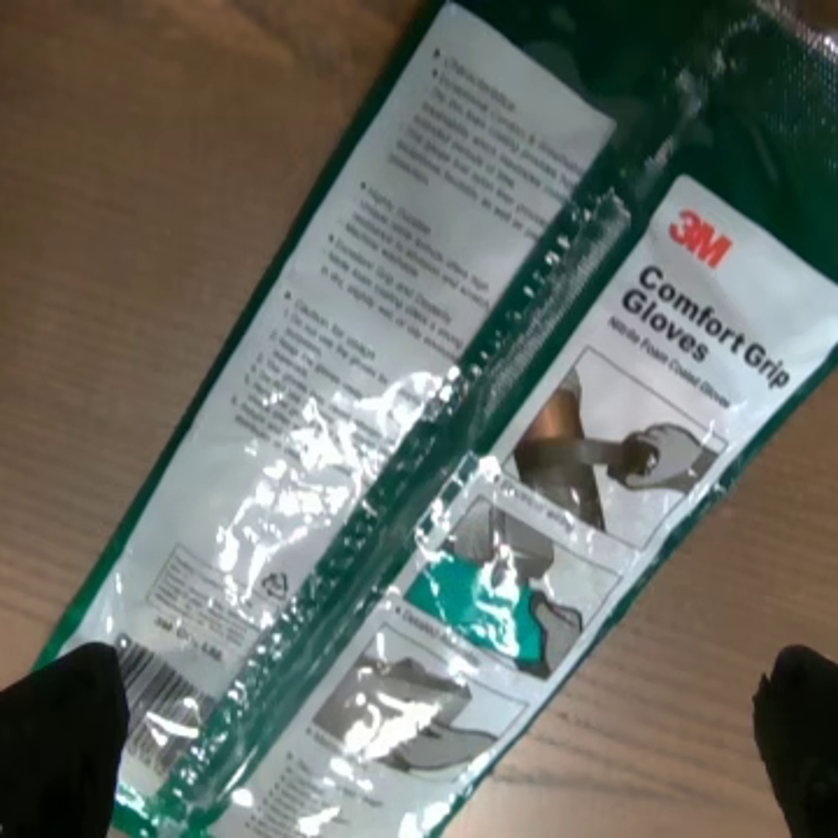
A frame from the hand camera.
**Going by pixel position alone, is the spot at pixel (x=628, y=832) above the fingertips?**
No.

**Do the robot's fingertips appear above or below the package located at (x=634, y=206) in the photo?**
In the photo, the robot's fingertips are below the package located at (x=634, y=206).

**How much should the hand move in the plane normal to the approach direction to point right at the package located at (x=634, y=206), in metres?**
You'd move 0.05 metres right and 0.04 metres up.

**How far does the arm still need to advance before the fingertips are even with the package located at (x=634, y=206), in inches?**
It's 4 inches.

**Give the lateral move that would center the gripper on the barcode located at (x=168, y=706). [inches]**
3 inches left, roughly.

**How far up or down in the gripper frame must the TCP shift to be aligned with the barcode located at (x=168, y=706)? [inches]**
It's 4 inches down in the gripper's frame.

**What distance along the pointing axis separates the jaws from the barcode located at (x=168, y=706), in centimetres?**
9 centimetres or so.

